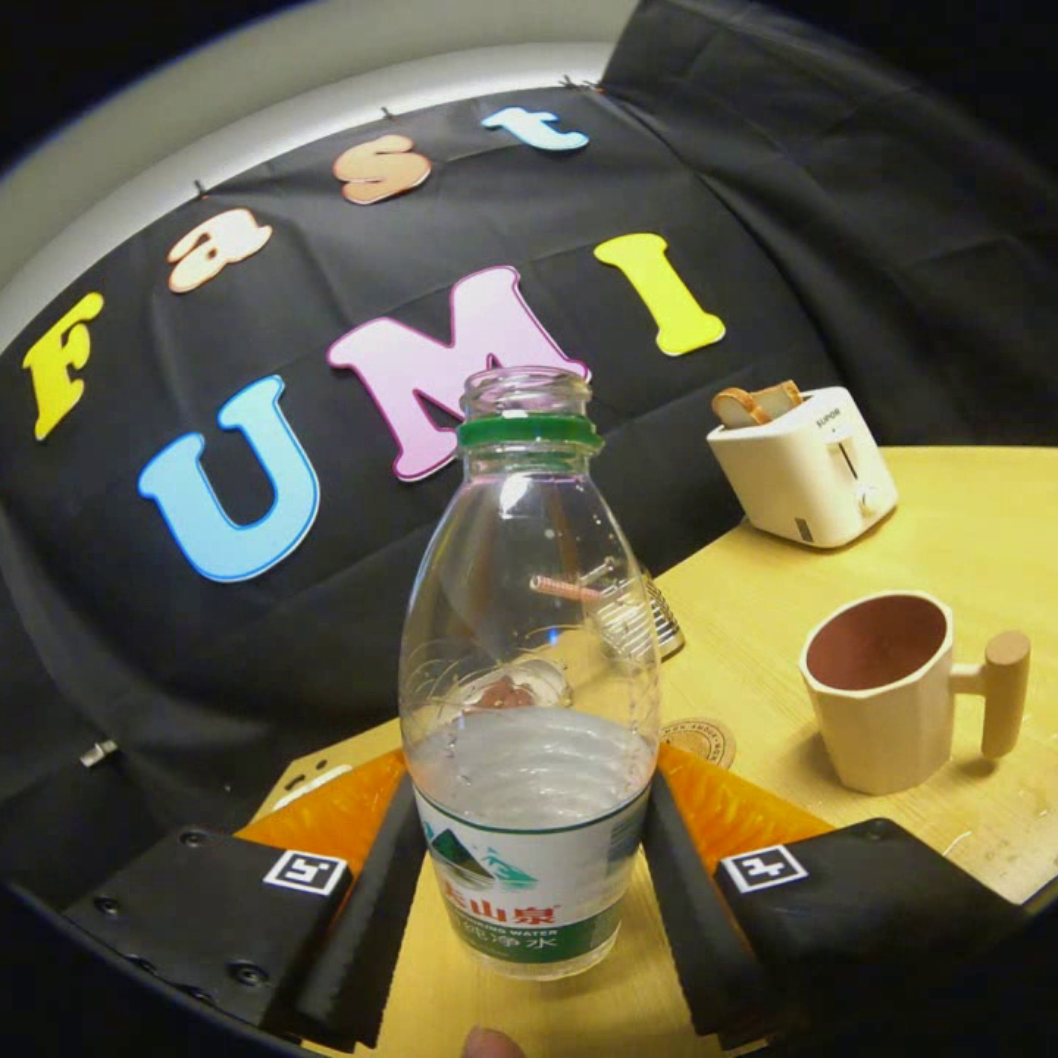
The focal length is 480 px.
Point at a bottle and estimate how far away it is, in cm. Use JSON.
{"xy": [532, 648], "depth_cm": 9.2}
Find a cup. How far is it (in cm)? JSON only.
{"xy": [872, 725], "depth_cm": 16.3}
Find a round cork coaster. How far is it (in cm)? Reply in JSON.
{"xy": [701, 736], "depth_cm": 31.3}
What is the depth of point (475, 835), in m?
0.088
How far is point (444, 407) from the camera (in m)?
0.680
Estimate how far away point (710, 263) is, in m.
0.746
